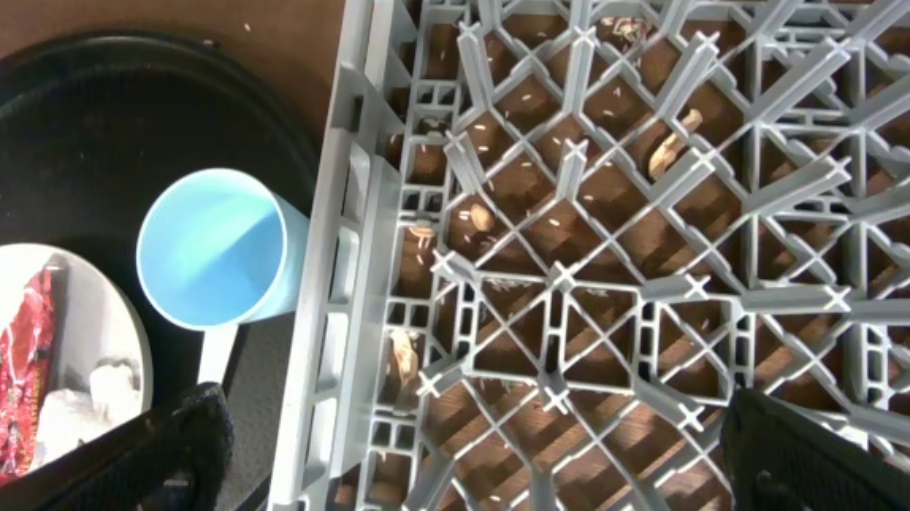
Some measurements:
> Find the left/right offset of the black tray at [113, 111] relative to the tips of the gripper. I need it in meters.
Estimate: 0.253 meters left.
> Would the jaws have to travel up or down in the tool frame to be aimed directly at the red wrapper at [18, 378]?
The gripper should go down.
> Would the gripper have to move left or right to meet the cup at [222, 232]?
Should be left.
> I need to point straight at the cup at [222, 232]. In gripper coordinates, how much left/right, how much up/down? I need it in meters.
Move the gripper 0.142 meters left and 0.055 meters down.
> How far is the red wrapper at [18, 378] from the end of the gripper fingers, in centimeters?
My estimate: 36.0 centimeters.
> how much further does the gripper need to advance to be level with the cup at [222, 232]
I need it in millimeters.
Something like 192 millimeters.
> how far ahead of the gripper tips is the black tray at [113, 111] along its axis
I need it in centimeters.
28.6 centimeters from the fingertips.
